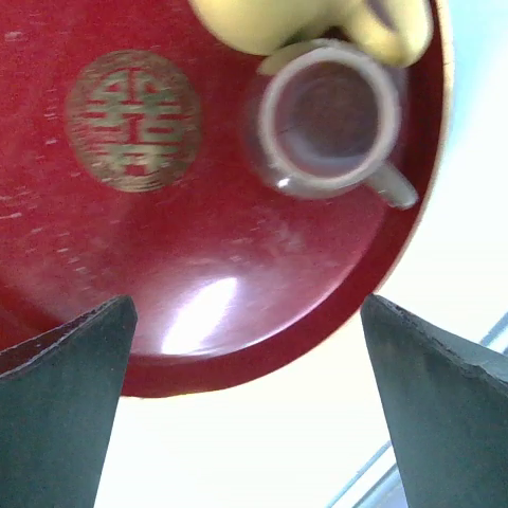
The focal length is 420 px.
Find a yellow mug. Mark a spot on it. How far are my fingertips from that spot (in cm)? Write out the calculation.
Where the fingertips would meet: at (246, 303), depth ~ 14.9 cm
Yellow mug: at (256, 26), depth ~ 17.9 cm
Forward = object depth - fingertip depth = 17.9 - 14.9 = 3.0 cm
Right of the fingertips ~ 0.4 cm
Down from the fingertips ~ -11.7 cm
Distance = sqrt(forward**2 + right**2 + down**2) = sqrt(3.0**2 + 0.4**2 + (-11.7)**2) = 12.1 cm
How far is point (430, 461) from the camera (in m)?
0.095
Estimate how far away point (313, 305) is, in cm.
23.7
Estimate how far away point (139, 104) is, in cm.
20.9
